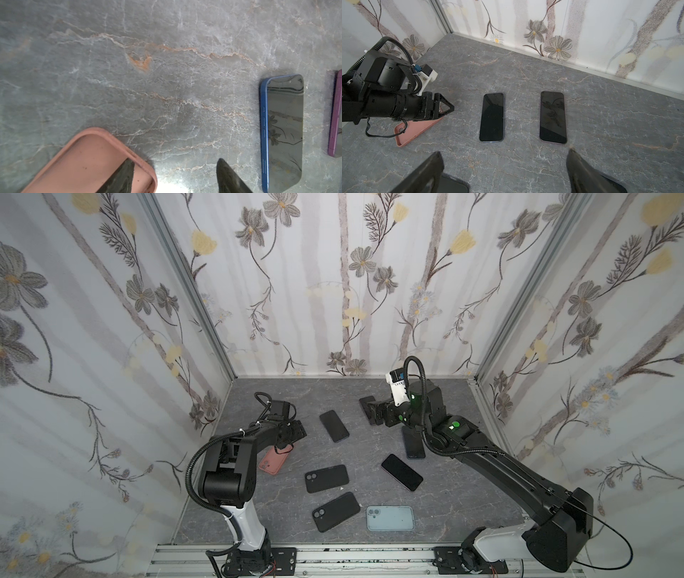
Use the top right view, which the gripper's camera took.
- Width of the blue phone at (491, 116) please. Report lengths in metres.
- 0.070 metres
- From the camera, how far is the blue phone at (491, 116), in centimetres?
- 42.0 centimetres
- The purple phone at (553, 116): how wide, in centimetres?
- 7.0 centimetres
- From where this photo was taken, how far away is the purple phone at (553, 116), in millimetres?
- 393 millimetres
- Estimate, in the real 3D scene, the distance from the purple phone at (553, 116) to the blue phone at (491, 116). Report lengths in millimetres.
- 180 millimetres
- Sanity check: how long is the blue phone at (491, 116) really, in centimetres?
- 14.3 centimetres
